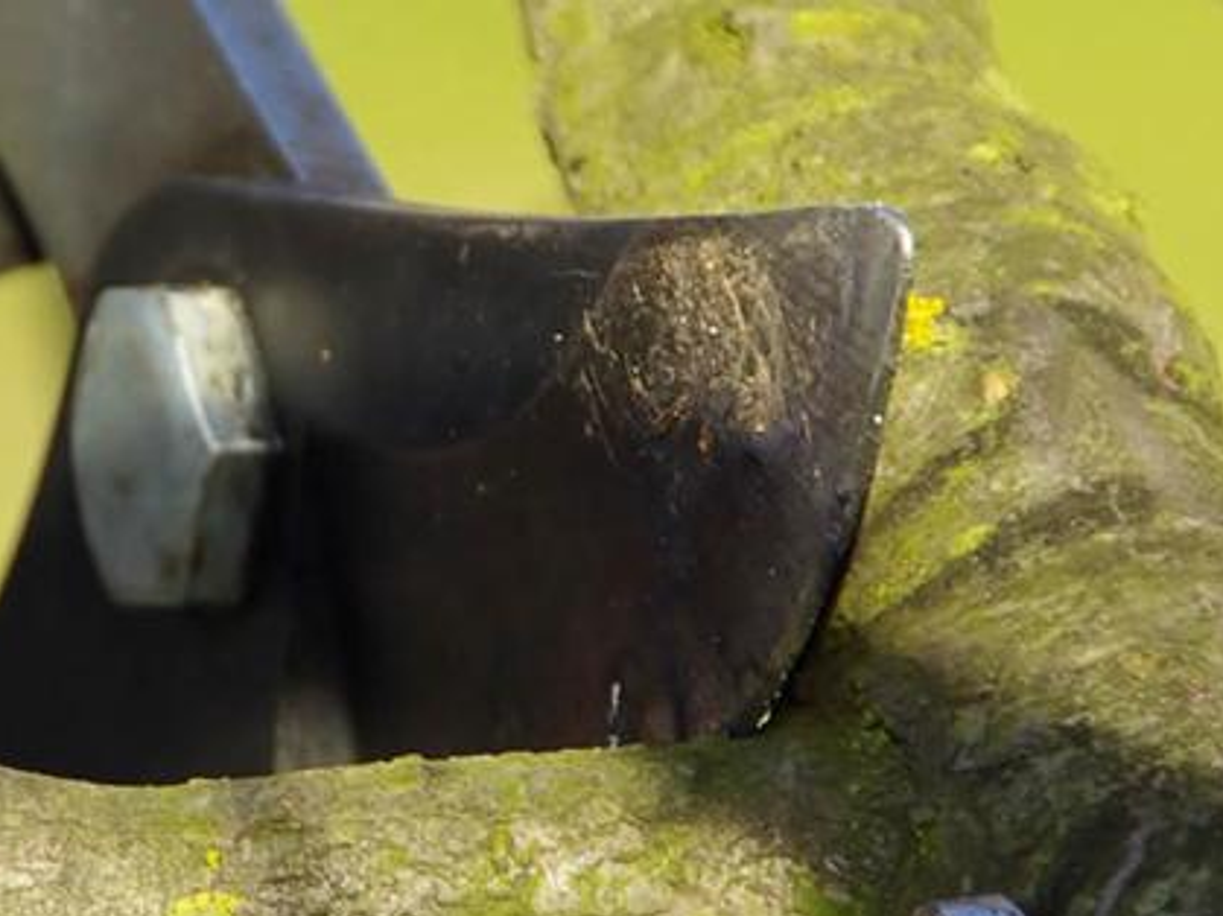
point (1136,867)-to-point (68,474) depth gap (centimetres) = 10
measured depth of the metal bolt located at (170,444) (centimetres) = 32
farthest of point (929,377) and point (812,126) = point (812,126)
distance from point (929,377) to the metal bolt located at (170,444) (centimetres) = 6
